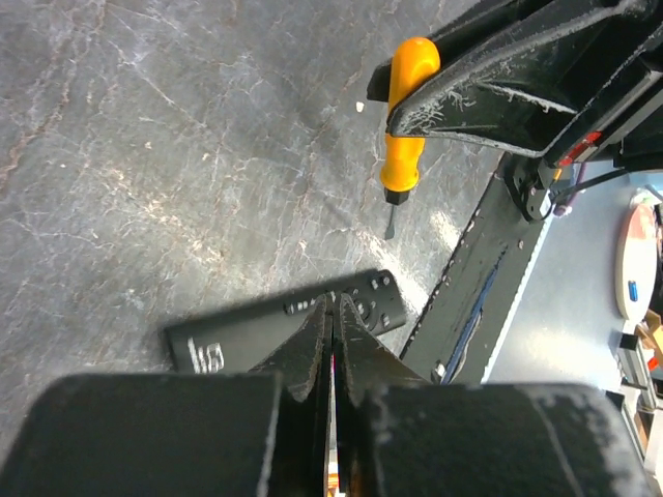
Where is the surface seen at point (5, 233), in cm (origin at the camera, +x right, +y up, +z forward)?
(-12.0, 0.6, 14.6)

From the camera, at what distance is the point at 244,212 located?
210 mm

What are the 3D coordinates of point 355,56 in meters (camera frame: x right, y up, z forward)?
(0.011, 0.122, 0.255)

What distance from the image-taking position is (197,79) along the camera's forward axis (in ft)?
0.62

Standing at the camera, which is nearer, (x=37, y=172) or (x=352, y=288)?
(x=37, y=172)

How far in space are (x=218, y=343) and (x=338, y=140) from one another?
5.43 inches

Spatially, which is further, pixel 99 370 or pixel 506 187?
pixel 506 187

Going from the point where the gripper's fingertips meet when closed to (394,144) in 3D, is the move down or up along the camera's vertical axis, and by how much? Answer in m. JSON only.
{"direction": "up", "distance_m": 0.065}

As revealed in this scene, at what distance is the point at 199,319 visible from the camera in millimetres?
195

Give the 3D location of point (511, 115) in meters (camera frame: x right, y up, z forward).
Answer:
(0.073, 0.056, 0.169)

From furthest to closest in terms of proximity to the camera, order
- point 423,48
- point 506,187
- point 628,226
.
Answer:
point 628,226 → point 506,187 → point 423,48

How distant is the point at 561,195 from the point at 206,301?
0.45 m

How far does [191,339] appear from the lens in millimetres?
185

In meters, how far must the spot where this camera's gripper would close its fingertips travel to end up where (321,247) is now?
0.10

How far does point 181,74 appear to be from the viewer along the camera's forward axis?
184 mm

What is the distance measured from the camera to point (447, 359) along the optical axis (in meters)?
0.34

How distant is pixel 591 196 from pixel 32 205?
0.63 m

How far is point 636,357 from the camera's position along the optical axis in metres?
0.70

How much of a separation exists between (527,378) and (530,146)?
16.8cm

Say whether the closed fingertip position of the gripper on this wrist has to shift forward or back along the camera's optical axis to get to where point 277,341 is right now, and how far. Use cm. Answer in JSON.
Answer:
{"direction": "forward", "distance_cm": 6.6}

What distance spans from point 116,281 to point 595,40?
0.696 feet

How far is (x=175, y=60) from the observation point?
182mm

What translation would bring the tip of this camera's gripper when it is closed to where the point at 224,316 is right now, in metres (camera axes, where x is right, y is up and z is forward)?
(-0.054, -0.013, 0.051)

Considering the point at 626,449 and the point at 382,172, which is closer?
the point at 626,449

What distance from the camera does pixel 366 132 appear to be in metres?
0.27

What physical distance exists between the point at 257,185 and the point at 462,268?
0.688 ft

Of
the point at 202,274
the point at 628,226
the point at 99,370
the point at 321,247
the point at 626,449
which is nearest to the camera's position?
the point at 626,449
